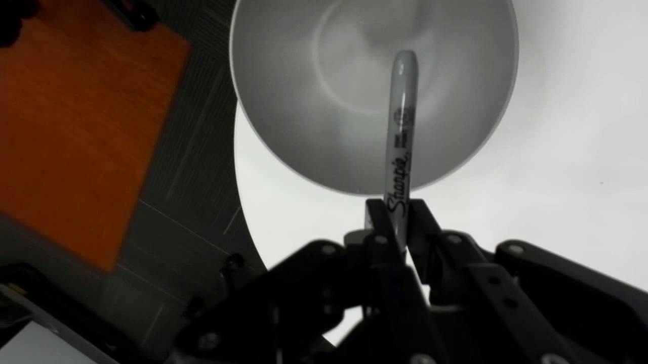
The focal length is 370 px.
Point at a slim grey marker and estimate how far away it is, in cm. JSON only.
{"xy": [402, 127], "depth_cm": 15.4}
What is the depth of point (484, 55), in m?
0.234
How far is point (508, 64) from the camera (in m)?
0.208
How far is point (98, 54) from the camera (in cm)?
118.7
